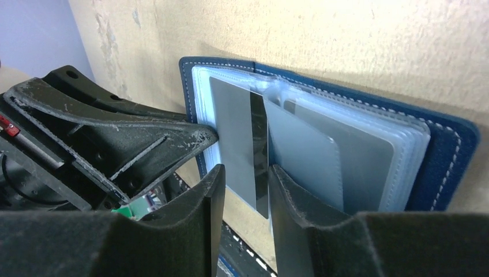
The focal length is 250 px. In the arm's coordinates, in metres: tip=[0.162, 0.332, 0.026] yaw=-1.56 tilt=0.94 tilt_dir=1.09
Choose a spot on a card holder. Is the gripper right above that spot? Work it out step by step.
Card holder: at (437, 138)
Spot straight below the gripper: (253, 164)
Offset right in the image ~ 0.081 m
Offset up in the image ~ 0.049 m
Image right, in the arm's axes = (cos(yaw), sin(yaw)) = (cos(-1.56), sin(-1.56)) = (0.011, -1.000)
Image up, in the arm's axes = (-sin(yaw), cos(yaw)) = (1.000, 0.011)
Move = offset right * image right + offset up * image up = 0.081 * (0.011, -1.000) + 0.049 * (1.000, 0.011) = (0.050, -0.080) m
Target = tip + move = (0.162, 0.332) + (0.050, -0.080) = (0.212, 0.252) m
Length of the move = sqrt(0.050**2 + (-0.080)**2) = 0.094 m
Lined up (within 0.02 m)? 0.094 >= 0.02, so no
